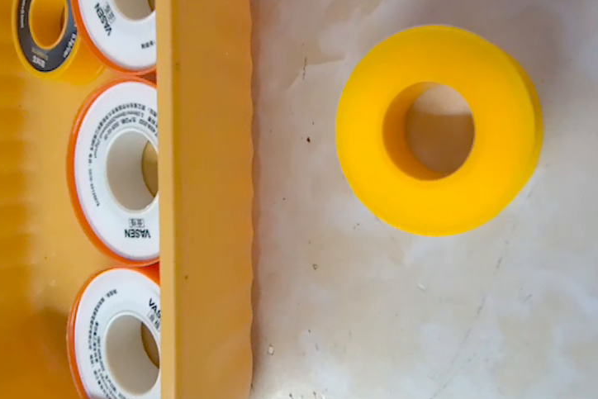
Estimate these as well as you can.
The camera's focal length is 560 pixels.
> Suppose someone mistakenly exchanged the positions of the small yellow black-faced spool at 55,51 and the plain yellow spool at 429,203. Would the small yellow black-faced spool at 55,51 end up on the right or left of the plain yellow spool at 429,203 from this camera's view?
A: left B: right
B
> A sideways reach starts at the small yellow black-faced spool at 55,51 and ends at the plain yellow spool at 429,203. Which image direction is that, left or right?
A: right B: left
A
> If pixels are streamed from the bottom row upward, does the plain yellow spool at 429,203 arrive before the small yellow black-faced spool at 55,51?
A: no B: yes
B
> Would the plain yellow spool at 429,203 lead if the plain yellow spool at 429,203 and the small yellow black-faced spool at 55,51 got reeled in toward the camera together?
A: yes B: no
A
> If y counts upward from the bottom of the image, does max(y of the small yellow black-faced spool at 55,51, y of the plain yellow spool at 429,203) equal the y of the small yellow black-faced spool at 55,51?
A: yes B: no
A
